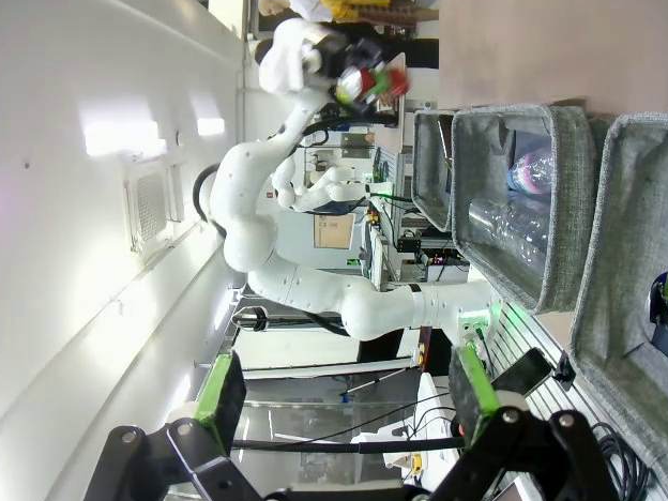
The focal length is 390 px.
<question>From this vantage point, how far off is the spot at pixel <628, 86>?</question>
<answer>0.29 m</answer>
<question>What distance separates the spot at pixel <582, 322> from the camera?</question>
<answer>0.30 m</answer>
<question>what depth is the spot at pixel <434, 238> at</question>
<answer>2.51 m</answer>
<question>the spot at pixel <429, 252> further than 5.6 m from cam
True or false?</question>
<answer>false</answer>
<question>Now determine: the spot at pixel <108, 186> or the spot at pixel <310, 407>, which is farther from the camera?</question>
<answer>the spot at pixel <310, 407></answer>
